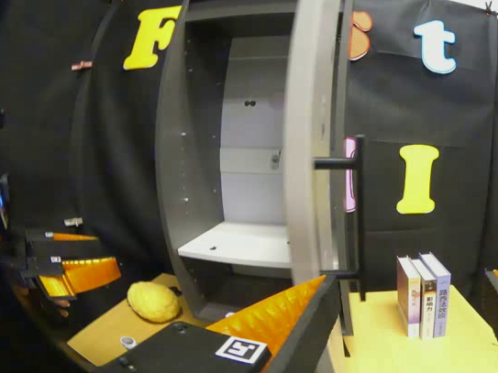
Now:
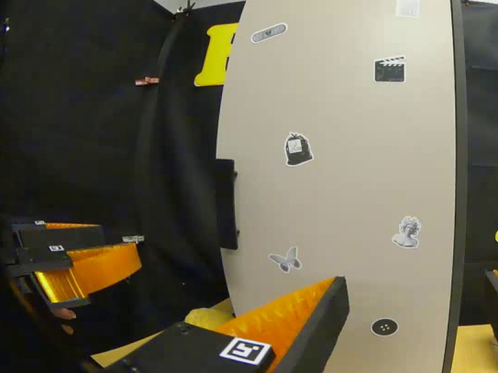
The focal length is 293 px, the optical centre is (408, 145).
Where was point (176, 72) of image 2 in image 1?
[107, 56]
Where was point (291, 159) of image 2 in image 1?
moved
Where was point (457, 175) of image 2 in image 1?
[332, 147]
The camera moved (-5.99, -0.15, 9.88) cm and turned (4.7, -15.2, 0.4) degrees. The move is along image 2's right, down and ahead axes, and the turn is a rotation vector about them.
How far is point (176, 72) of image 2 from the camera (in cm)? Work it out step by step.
In image 1: (107, 56)
Lens distortion: too large to triangulate
Depth by eye ≈ 83.9 cm
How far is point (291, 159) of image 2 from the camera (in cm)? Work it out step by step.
In image 1: it moved, so can't triangulate
Depth by eye ≈ 35.5 cm
